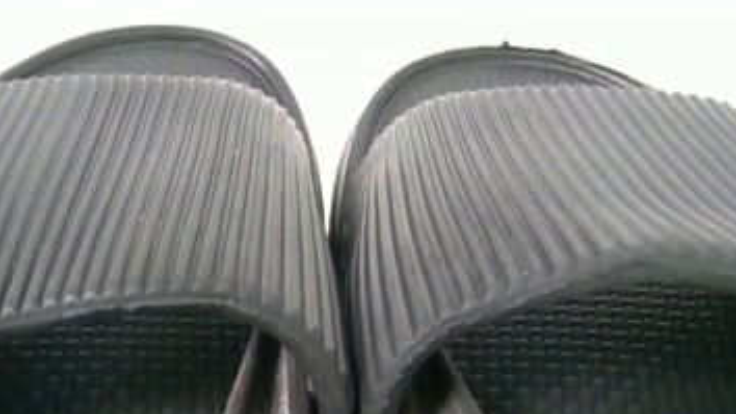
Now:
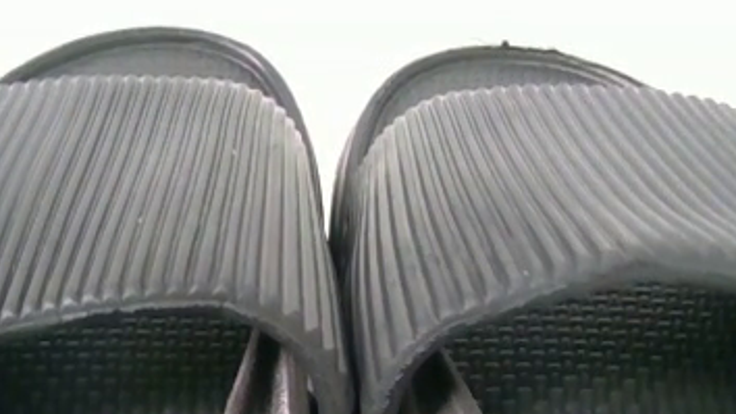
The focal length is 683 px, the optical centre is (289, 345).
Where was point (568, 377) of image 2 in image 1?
moved
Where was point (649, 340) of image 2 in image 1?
moved
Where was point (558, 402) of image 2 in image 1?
moved
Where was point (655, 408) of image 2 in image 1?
moved
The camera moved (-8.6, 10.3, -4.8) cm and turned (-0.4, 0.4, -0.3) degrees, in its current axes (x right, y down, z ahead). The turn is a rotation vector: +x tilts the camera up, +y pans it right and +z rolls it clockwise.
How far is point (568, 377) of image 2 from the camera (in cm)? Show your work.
In image 1: it moved, so can't triangulate
Depth: about 10.6 cm
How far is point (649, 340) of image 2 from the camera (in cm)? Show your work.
In image 1: it moved, so can't triangulate
Depth: about 10.8 cm
